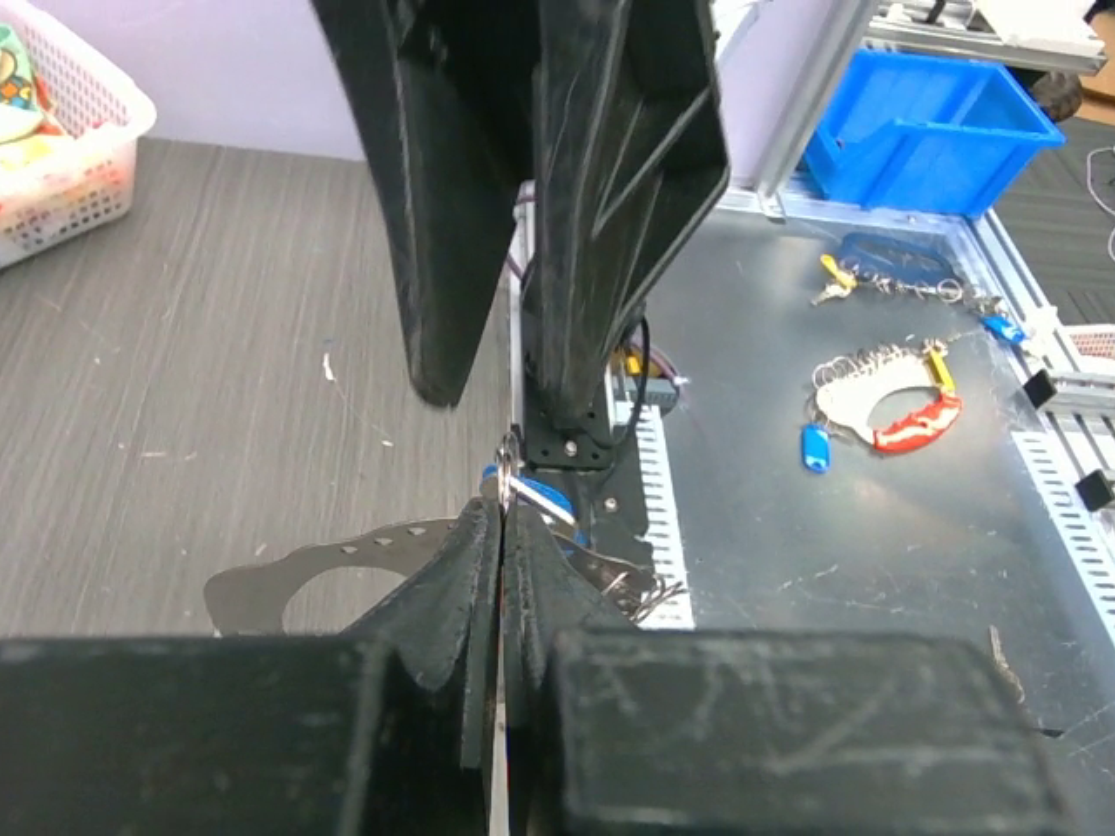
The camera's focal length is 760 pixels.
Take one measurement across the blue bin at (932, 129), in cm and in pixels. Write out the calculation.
Actual span ≈ 18.2 cm
Edges: (929, 212), (943, 57)
Span in the image = √((943 - 929)² + (212 - 57)²) = 156 px
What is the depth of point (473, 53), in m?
0.178
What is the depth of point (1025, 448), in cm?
67.8
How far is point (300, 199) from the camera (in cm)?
74.2
